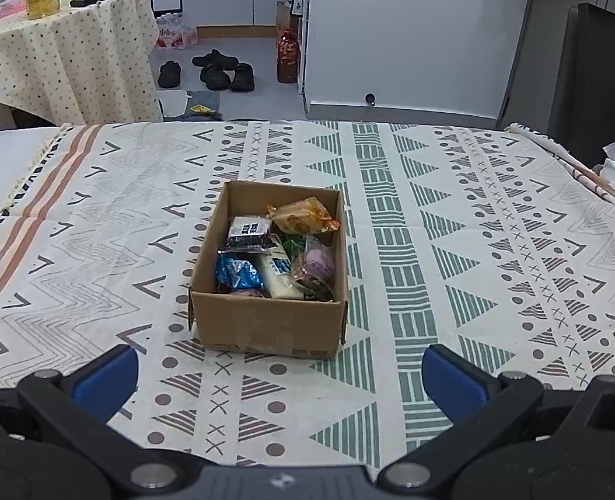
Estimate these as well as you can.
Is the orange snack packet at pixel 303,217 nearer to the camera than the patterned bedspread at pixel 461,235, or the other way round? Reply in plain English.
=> Pretty sure it's the orange snack packet.
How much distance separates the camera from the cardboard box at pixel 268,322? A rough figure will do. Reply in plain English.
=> It's 0.43 meters away.
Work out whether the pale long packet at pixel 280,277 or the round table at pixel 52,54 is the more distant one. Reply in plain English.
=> Looks like the round table.
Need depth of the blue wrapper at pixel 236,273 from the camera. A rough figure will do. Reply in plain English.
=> Around 0.50 meters.
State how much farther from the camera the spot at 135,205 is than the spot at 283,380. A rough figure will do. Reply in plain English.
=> The spot at 135,205 is 0.21 meters farther back.
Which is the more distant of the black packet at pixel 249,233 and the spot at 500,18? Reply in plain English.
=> The farther one is the spot at 500,18.
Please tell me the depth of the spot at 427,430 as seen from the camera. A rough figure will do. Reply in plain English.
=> Its depth is about 0.43 meters.
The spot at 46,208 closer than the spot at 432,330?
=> no
